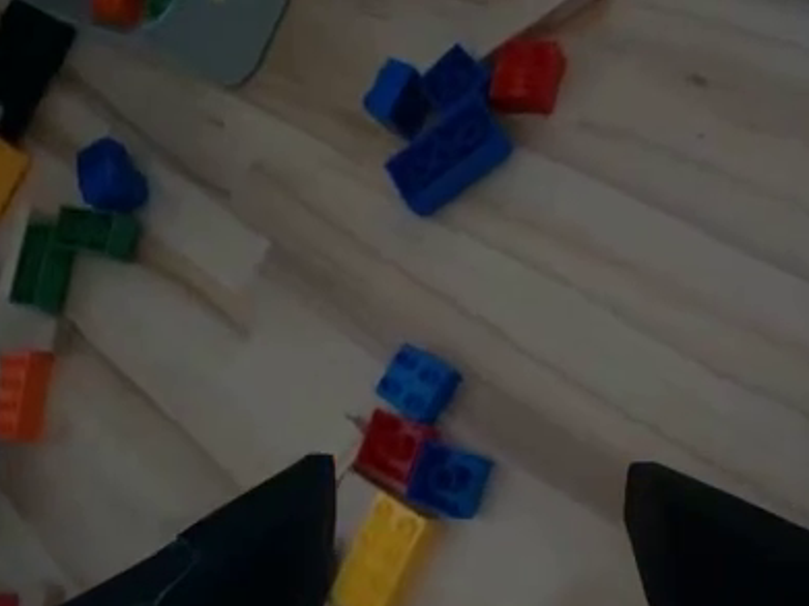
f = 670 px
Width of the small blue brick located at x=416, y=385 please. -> 3.6 centimeters
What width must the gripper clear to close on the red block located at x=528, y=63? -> About 3.5 centimeters, judging by the image.
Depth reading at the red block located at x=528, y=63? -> It's roughly 35.4 centimeters from the lens.
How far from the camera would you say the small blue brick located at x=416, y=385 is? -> 35.1 centimeters or so.
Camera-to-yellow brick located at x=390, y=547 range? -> I'd estimate 34.2 centimeters.
